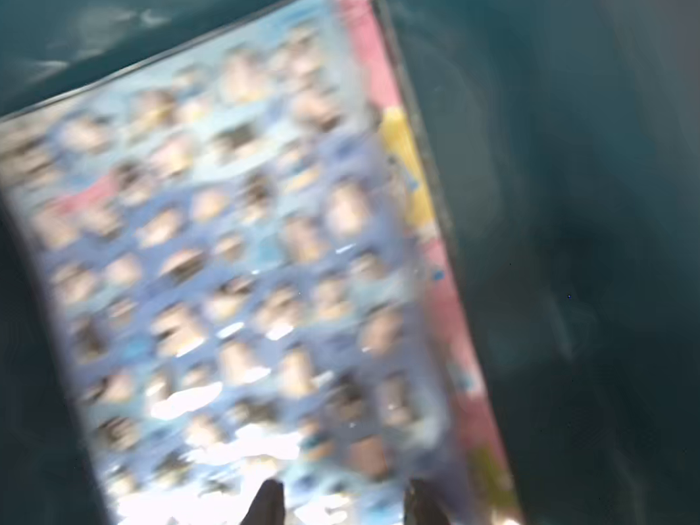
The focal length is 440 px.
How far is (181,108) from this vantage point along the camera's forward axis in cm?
10.3

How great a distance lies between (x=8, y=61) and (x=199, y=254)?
0.189 ft

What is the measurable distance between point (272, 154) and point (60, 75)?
54 millimetres

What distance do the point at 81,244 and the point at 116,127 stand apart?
2.9 cm

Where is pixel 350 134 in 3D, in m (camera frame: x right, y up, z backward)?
(0.000, 0.027, -0.101)

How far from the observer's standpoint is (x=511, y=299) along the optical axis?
0.10 meters

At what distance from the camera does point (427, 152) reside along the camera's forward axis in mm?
99

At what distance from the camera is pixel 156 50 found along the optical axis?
0.336 ft

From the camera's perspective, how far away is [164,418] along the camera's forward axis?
109mm

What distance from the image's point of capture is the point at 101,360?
11.1 cm

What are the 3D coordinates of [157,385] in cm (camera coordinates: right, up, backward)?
(-4.8, -2.8, -10.9)

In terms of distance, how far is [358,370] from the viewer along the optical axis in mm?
105

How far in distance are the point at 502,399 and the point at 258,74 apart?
8.7cm

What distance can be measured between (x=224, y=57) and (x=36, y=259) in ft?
0.23

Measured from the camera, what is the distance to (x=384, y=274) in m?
0.10

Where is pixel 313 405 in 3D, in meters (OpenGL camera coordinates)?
(-0.009, -0.032, -0.106)

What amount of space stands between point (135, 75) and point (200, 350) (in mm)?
63

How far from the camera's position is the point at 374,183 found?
0.10 metres
